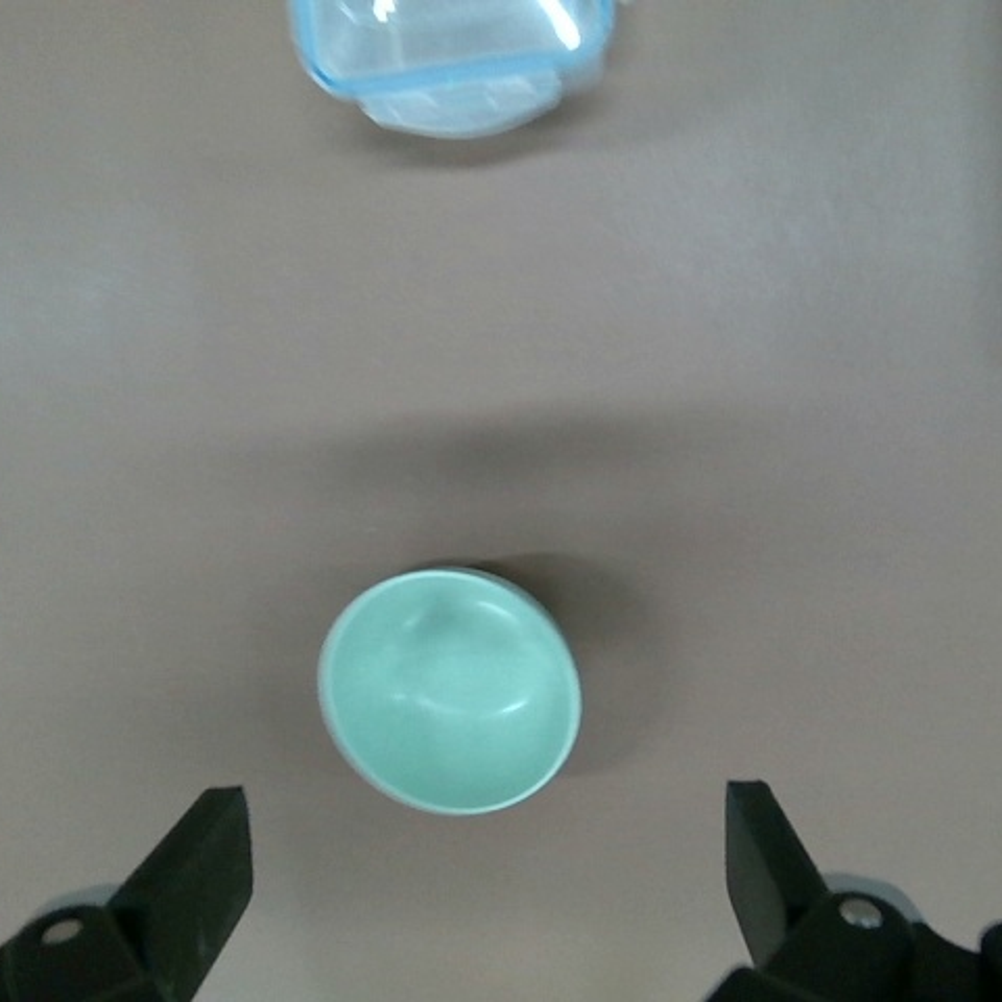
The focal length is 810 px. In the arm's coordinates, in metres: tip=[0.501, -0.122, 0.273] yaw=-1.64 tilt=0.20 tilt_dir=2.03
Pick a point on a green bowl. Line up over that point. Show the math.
Green bowl: pixel (449, 700)
Where the gripper would land: (603, 504)
Gap right in the image: about -0.088 m
Gap up in the image: about -0.115 m
Image right, in the arm's axes = (cos(yaw), sin(yaw)) = (cos(-1.64), sin(-1.64)) = (-0.069, -0.998)
Image up, in the arm's axes = (-sin(yaw), cos(yaw)) = (0.998, -0.069)
Move = gap right * image right + gap up * image up = -0.088 * (-0.069, -0.998) + (-0.115) * (0.998, -0.069) = (-0.109, 0.096) m
Target = tip + move = (0.501, -0.122) + (-0.109, 0.096) = (0.392, -0.026) m
Distance to move = sqrt((-0.109)^2 + 0.096^2) = 0.145 m
Lined up before the move (within 0.02 m)? 0.145 >= 0.02, so no
